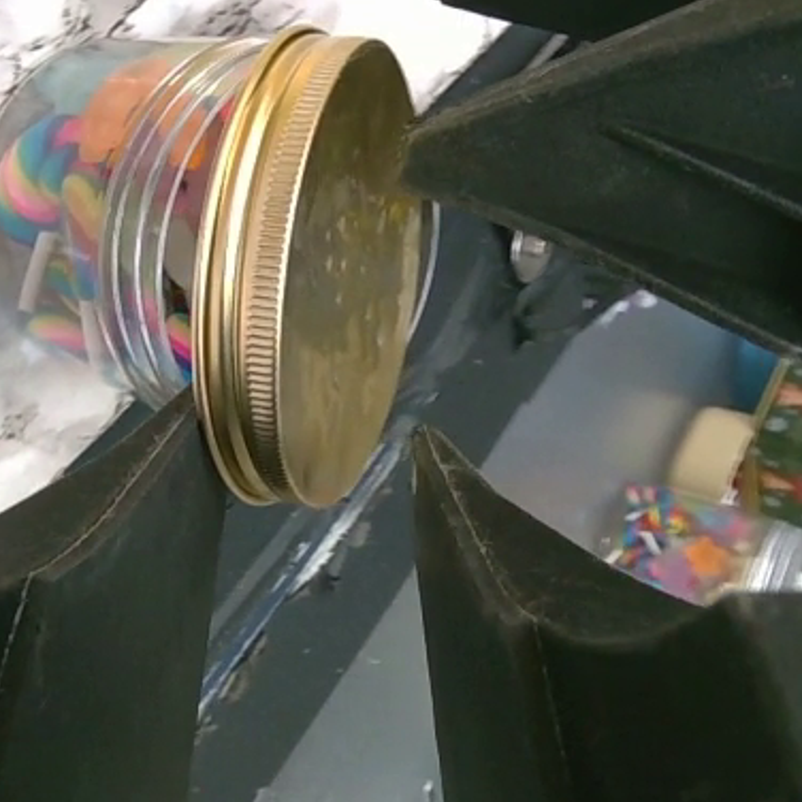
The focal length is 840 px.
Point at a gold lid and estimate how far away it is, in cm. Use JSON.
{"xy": [310, 231], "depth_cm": 13.7}
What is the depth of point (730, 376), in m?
0.65
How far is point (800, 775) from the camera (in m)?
0.03
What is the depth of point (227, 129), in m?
0.13
